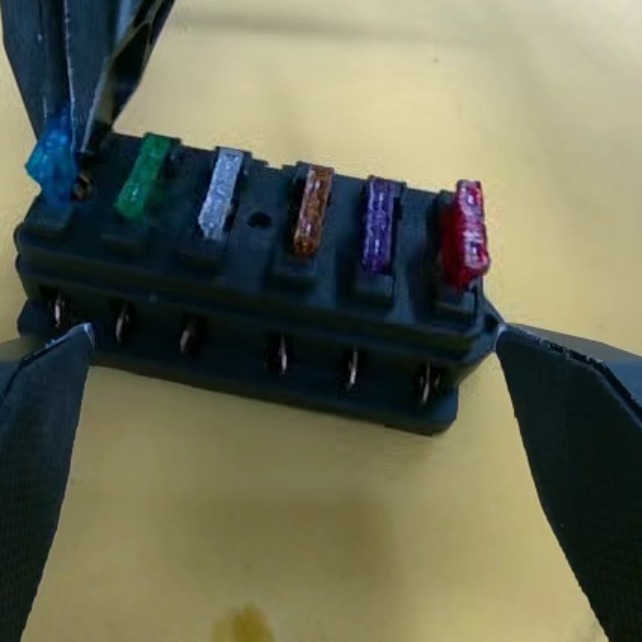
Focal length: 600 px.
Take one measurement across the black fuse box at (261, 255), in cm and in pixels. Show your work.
True size: about 4.8 cm
Edges: (233, 392), (280, 169)
Size in pixels = sqrt((280 - 233)^2 + (392 - 169)^2) = 228 px
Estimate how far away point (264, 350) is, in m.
0.122
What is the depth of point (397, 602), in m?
0.106
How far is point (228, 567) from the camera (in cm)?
10.8
